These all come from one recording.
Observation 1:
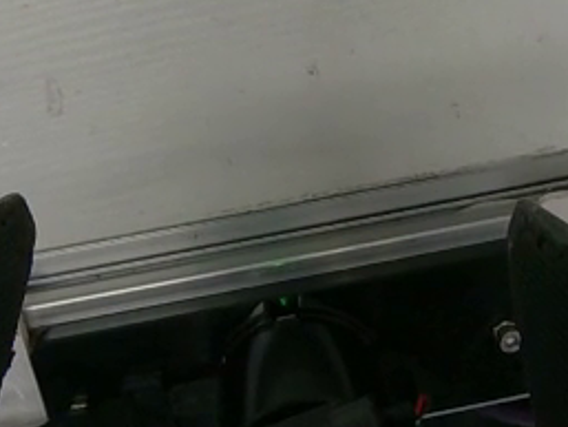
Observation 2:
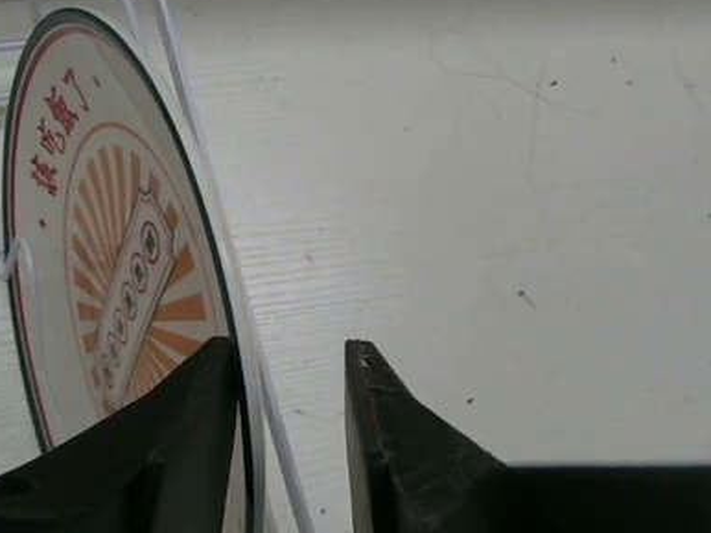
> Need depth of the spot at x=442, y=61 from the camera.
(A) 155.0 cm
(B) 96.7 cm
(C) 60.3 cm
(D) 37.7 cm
D
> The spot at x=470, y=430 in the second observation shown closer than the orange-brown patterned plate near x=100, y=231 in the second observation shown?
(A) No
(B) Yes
A
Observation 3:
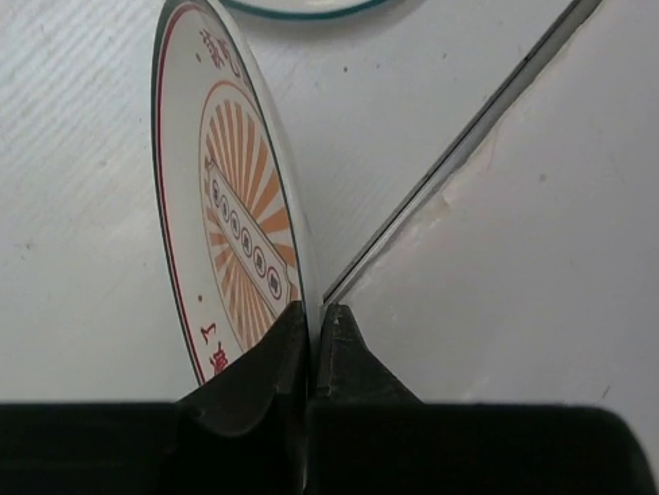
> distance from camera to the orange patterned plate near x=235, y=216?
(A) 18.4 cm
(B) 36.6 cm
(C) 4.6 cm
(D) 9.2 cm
A
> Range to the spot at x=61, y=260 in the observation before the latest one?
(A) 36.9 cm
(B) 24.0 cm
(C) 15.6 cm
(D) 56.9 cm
B
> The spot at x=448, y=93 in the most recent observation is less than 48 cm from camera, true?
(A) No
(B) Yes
B
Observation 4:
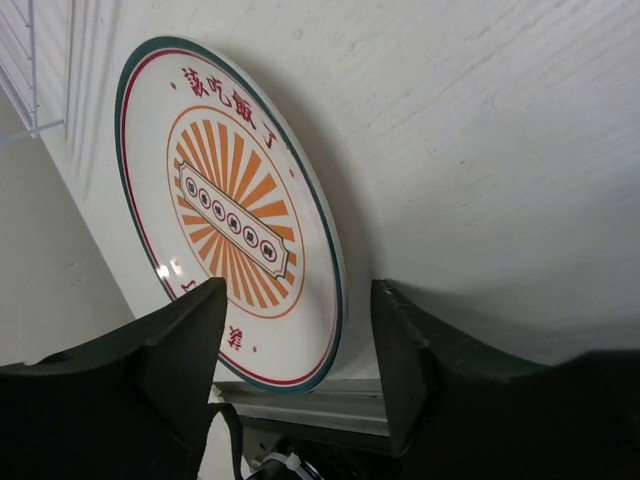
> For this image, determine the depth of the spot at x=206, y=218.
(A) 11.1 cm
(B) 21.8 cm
B
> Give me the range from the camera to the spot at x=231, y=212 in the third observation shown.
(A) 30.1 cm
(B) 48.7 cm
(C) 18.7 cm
C
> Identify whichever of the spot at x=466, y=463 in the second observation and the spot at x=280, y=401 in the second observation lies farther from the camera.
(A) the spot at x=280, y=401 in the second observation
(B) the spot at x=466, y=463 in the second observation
A
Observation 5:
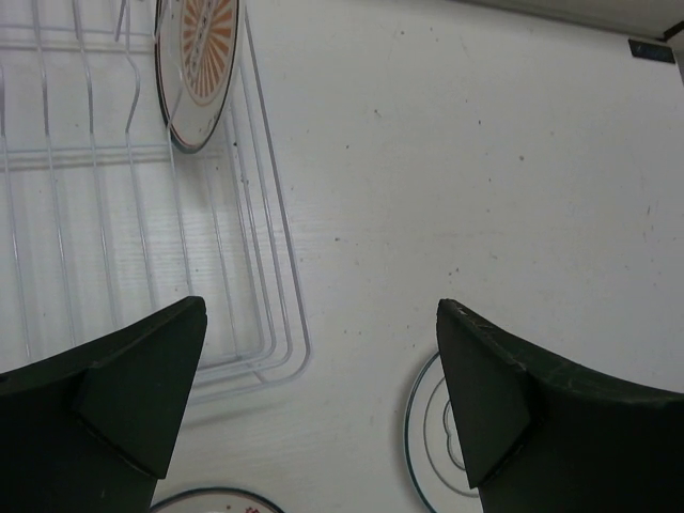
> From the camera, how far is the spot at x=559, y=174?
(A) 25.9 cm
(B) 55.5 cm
B
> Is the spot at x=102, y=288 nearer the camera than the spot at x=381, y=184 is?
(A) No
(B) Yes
B
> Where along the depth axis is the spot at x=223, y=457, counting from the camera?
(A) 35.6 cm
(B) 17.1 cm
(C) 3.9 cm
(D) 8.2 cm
A
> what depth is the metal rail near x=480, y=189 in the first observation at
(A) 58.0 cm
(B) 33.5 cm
B
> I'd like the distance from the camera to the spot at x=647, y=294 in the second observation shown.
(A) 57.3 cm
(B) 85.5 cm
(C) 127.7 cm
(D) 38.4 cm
D
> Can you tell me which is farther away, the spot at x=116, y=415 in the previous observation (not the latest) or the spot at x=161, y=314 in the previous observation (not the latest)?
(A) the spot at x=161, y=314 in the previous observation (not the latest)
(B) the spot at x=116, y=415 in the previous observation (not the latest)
A
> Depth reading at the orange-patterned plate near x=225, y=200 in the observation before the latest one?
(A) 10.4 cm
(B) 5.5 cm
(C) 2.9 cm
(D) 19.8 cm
D
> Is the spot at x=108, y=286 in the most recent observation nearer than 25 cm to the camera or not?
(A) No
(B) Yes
A
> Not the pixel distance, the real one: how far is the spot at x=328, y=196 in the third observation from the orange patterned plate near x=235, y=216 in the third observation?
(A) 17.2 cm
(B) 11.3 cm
B
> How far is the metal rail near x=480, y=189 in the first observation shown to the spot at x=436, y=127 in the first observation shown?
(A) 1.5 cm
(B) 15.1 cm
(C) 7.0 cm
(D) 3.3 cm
D
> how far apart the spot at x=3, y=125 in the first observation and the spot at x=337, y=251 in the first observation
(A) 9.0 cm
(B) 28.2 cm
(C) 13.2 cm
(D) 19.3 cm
C
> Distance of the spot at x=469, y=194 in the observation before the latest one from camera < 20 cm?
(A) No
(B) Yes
B
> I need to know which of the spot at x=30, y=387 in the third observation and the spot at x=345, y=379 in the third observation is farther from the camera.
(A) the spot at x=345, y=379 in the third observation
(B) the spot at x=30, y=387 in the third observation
B
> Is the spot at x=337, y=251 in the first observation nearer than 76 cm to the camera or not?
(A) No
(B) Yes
B
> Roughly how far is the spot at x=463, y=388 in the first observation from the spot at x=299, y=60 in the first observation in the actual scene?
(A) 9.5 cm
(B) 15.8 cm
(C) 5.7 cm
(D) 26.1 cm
B
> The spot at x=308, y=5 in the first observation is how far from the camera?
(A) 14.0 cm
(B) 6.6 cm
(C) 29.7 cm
C
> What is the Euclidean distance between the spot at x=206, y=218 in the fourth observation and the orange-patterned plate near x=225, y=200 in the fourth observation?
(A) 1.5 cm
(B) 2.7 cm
B
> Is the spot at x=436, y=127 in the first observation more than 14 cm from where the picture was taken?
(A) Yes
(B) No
A
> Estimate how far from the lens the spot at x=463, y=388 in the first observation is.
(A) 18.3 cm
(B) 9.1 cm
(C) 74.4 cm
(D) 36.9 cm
D
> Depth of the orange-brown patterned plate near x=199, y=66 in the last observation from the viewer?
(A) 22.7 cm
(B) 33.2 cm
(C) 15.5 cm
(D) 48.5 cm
B
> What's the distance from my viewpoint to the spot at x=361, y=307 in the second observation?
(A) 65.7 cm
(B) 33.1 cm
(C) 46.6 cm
B
